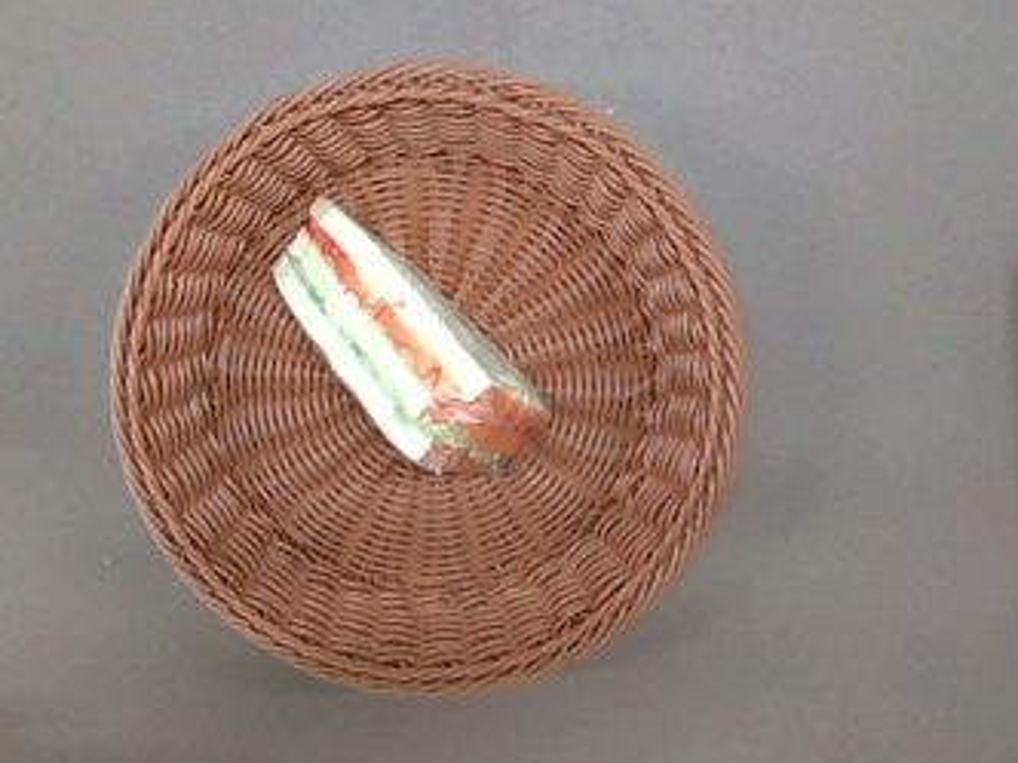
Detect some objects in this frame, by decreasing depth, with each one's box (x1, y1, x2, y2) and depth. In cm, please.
- brown wicker basket: [113, 64, 745, 693]; 60.0 cm
- wrapped sandwich: [273, 199, 549, 472]; 48.2 cm

